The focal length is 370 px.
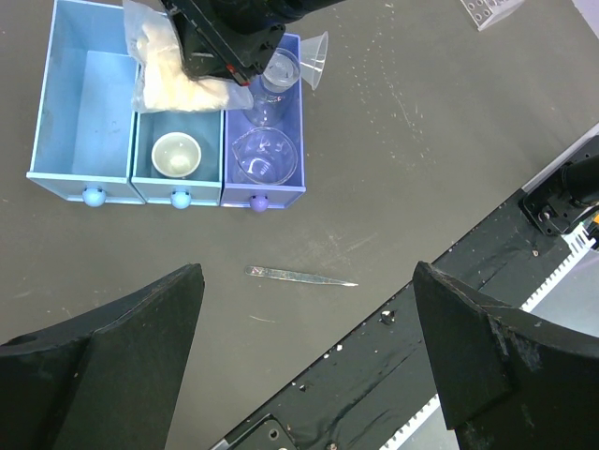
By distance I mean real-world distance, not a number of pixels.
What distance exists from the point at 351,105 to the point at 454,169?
0.160 meters

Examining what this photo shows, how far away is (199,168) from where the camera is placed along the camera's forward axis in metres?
0.391

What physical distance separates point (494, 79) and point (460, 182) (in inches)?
7.04

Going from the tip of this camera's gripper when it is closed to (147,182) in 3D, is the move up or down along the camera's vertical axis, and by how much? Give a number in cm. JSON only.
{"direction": "up", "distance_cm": 5.6}

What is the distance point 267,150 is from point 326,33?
7.41 inches

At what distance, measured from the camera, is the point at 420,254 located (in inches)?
17.55

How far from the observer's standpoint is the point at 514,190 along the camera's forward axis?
500 mm

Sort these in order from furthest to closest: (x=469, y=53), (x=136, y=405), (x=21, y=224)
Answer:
(x=469, y=53)
(x=21, y=224)
(x=136, y=405)

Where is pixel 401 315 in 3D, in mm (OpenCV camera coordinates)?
(112, 104, 423)

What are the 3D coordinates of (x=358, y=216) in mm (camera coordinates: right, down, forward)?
(65, -11, 434)

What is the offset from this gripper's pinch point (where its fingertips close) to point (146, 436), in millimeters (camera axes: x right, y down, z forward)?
(-44, 39, -50)

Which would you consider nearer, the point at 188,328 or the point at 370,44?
the point at 188,328

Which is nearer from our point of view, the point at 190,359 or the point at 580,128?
the point at 190,359

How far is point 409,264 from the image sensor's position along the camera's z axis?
1.441ft

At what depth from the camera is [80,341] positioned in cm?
7.3

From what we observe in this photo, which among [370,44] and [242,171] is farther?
[370,44]

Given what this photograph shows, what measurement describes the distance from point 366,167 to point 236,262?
193 millimetres

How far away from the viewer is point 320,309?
1.319 feet

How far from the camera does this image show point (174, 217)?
0.379 metres

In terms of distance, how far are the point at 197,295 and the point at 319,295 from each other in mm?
273

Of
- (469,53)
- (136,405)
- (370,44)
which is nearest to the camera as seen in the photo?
(136,405)

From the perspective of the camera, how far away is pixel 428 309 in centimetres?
13.0

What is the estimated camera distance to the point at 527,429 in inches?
2.85

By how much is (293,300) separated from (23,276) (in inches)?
10.16

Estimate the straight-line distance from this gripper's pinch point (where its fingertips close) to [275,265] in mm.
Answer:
252

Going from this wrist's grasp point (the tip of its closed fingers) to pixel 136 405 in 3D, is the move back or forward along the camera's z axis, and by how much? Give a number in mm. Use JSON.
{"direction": "back", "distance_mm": 56}

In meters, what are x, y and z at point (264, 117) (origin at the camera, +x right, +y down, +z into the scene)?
(-0.043, -0.117, 0.398)
